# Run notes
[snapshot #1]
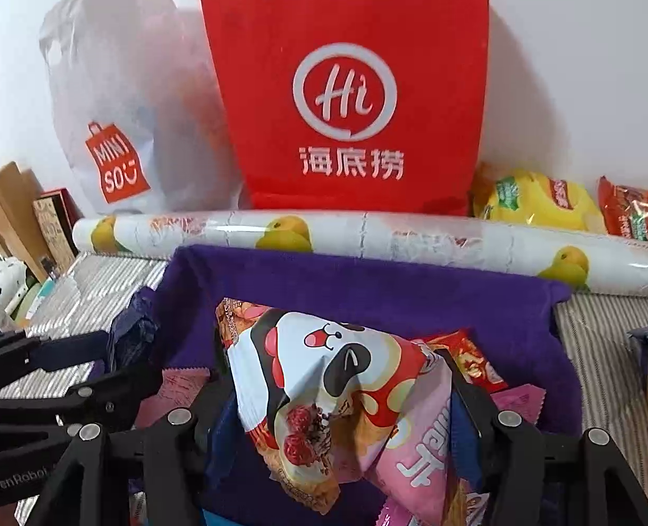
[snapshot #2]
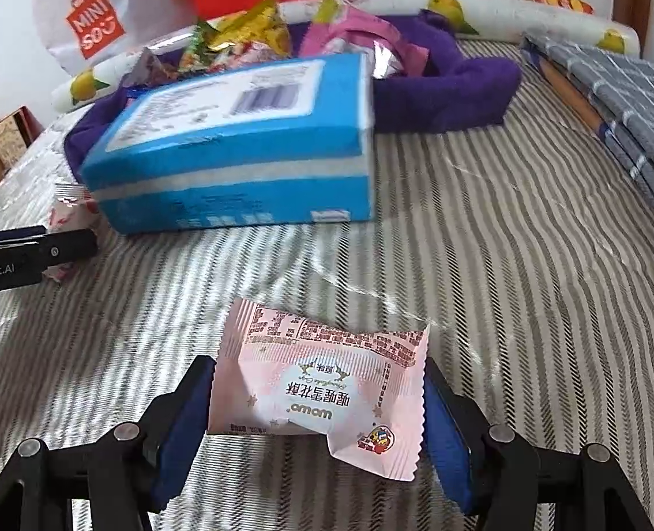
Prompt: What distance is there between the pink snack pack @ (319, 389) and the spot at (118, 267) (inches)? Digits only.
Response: 5.7

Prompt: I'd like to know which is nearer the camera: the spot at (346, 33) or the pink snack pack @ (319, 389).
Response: pink snack pack @ (319, 389)

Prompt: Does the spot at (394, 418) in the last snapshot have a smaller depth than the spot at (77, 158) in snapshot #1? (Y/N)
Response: Y

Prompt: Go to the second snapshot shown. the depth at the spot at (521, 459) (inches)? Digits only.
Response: 2.4

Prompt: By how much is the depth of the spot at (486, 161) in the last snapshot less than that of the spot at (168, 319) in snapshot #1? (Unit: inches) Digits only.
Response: 2.4

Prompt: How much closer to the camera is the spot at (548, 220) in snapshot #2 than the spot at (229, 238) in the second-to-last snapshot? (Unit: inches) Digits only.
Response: 5.0

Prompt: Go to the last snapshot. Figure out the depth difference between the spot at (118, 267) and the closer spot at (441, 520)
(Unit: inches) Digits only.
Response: 3.5

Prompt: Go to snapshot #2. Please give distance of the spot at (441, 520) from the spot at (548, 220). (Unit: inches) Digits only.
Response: 5.9

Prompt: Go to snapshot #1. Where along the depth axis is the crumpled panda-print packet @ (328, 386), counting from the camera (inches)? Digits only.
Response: 3.2

